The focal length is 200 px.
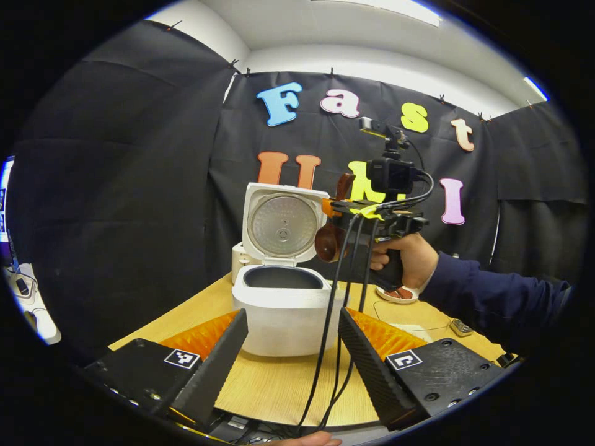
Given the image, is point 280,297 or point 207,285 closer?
point 280,297

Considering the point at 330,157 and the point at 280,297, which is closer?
the point at 280,297

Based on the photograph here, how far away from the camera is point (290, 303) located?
0.285 meters

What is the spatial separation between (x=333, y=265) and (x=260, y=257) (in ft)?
1.563

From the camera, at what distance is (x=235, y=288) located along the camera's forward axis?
30.3 centimetres

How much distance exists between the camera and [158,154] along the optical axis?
0.658 m

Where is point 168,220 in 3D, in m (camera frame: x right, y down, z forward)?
(-0.582, -0.017, 0.756)

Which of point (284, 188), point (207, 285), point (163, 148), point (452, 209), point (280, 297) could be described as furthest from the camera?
point (207, 285)

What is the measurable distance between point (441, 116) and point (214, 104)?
4.404 feet

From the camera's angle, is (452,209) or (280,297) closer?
(280,297)

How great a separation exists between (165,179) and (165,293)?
0.599 metres

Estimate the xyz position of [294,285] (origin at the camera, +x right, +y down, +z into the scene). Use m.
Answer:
(-0.008, 0.194, 0.513)

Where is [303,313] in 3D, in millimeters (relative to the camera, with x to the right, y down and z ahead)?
(9, 165, 286)

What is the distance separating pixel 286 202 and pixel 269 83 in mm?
994

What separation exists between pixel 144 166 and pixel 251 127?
23.51 inches

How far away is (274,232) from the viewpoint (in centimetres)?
54.2

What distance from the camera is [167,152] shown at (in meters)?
0.693

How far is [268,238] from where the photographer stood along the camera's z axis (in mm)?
542

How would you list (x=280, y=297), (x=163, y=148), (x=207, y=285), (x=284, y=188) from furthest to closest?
(x=207, y=285), (x=163, y=148), (x=284, y=188), (x=280, y=297)

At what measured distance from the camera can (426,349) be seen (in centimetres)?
6.1

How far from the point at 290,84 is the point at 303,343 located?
132.7 cm

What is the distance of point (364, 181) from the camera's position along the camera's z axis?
905mm

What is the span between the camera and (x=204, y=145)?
2.848 feet
